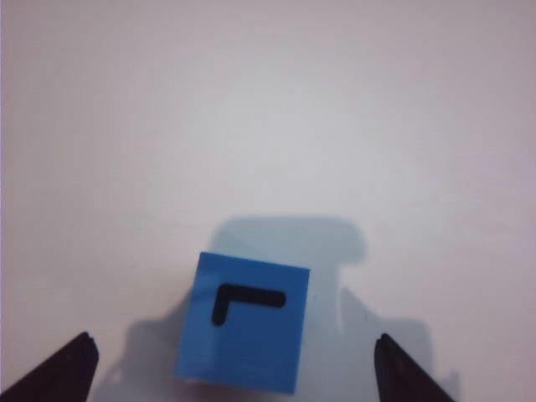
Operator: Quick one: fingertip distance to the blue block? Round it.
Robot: Around 6 cm.
